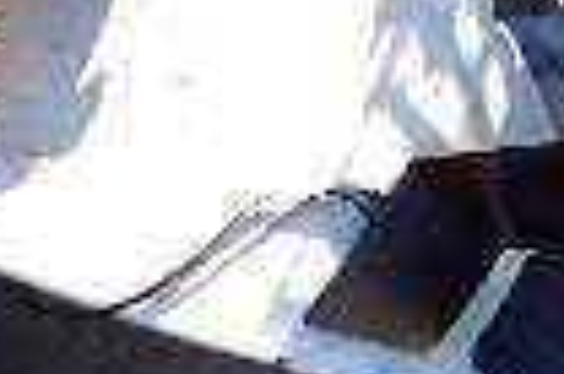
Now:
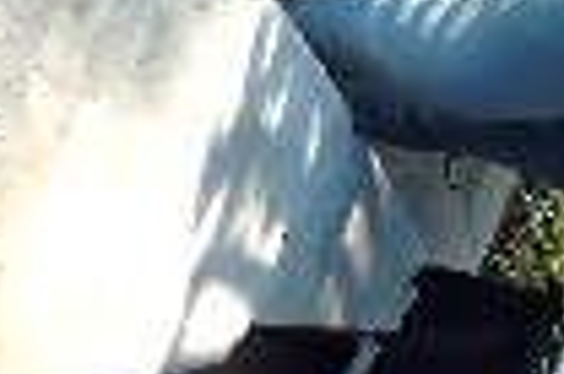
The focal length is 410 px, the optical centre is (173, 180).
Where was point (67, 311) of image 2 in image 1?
[270, 94]
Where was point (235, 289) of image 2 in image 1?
[399, 125]
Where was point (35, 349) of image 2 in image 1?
[242, 121]
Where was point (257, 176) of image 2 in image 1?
[416, 27]
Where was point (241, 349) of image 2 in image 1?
[400, 189]
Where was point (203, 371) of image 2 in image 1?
[369, 196]
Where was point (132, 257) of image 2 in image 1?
[320, 63]
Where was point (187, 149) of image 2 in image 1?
out of view
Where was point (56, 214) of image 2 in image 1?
[269, 11]
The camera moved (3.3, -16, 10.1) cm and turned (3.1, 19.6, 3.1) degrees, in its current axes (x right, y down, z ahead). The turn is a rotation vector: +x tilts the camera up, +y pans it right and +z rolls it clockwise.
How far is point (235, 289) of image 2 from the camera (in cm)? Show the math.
Match in image 1: (399, 125)
Lens distortion: too large to triangulate
Depth by eye ≈ 40.8 cm
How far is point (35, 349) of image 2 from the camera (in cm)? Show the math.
Match in image 1: (242, 121)
Lens distortion: too large to triangulate
Depth by eye ≈ 28.5 cm
